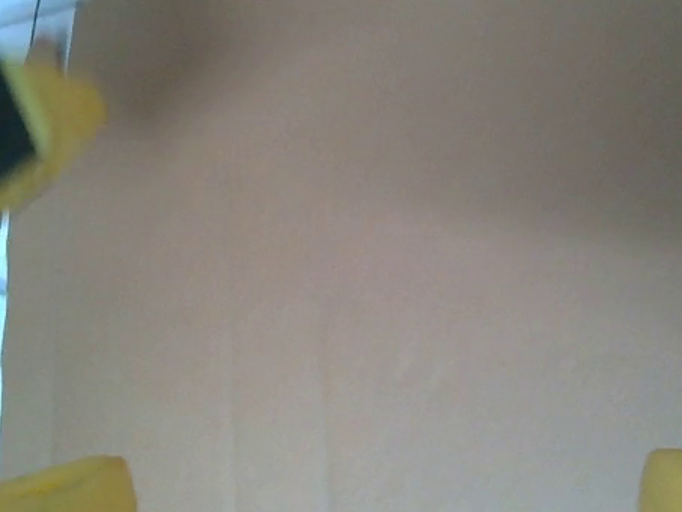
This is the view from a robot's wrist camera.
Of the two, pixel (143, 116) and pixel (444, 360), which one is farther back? pixel (143, 116)
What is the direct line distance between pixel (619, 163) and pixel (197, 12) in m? 0.234
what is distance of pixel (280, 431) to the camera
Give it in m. 0.243
